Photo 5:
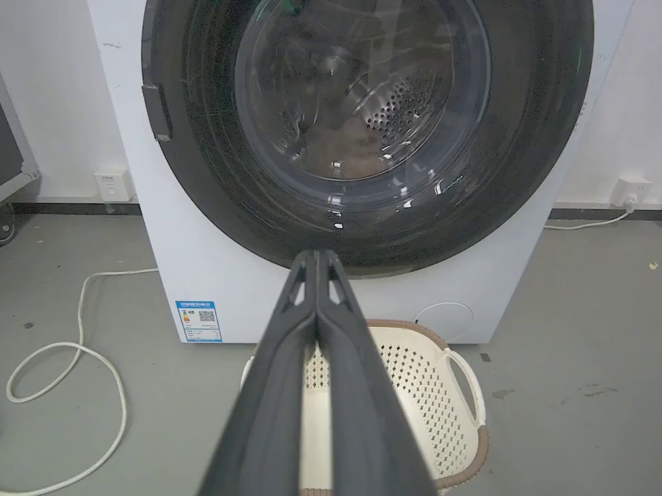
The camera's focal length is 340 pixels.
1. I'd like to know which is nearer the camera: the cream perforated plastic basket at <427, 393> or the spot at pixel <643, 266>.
the cream perforated plastic basket at <427, 393>
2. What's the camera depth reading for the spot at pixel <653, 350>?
712 mm
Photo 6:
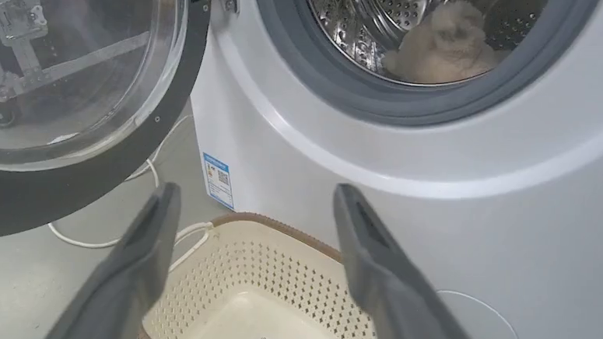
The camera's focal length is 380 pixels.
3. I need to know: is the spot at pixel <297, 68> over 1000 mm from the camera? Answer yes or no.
no
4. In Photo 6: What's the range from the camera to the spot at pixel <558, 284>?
401 mm
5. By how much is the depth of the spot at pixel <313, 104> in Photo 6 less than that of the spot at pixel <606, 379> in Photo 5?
152 mm
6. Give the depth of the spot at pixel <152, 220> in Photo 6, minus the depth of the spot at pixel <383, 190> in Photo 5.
-421 mm
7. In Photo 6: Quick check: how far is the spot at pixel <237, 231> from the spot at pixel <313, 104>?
216 mm
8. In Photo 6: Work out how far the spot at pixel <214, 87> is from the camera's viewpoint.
583 mm
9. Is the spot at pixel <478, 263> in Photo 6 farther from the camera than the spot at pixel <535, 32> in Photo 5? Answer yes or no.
yes
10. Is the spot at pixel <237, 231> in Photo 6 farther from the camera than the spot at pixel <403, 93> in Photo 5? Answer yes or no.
yes
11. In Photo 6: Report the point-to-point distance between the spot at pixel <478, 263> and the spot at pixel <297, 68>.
311 mm
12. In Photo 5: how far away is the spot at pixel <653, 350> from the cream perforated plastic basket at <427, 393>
557 mm
